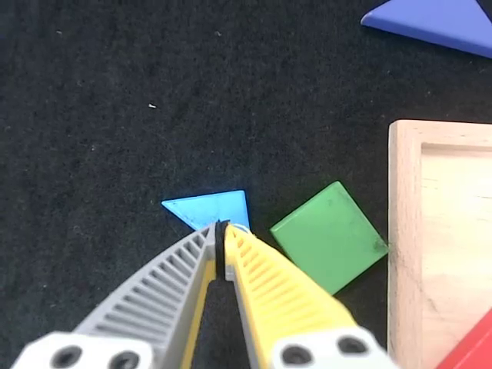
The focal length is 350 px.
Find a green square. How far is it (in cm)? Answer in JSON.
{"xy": [328, 237], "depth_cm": 14.0}
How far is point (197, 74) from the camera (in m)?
0.156
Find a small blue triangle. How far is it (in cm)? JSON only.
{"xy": [211, 209], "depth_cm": 14.1}
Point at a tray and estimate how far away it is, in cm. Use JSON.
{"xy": [404, 231], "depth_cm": 14.5}
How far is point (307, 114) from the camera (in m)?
0.155
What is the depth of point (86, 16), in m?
0.159
